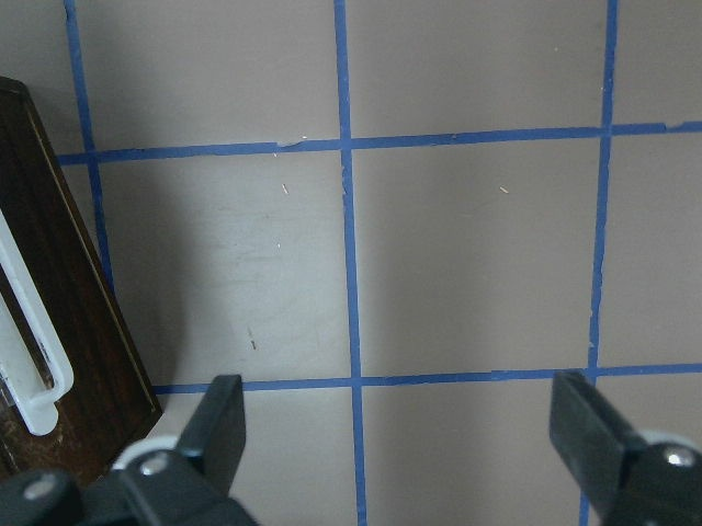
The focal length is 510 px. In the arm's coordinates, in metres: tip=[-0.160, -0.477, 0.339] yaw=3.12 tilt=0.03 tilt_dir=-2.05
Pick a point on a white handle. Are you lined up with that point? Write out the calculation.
White handle: pixel (35, 400)
Where the gripper would land: (375, 238)
Offset right in the image ~ -0.235 m
Offset up in the image ~ -0.086 m
Image right, in the arm's axes = (cos(yaw), sin(yaw)) = (cos(3.12), sin(3.12)) = (-1.000, 0.022)
Image up, in the arm's axes = (-sin(yaw), cos(yaw)) = (-0.022, -1.000)
Move = offset right * image right + offset up * image up = -0.235 * (-1.000, 0.022) + (-0.086) * (-0.022, -1.000) = (0.237, 0.081) m
Target = tip + move = (-0.160, -0.477) + (0.237, 0.081) = (0.077, -0.396) m
Distance to move = sqrt(0.237**2 + 0.081**2) = 0.250 m
Lined up (within 0.02 m)? 0.250 >= 0.02, so no
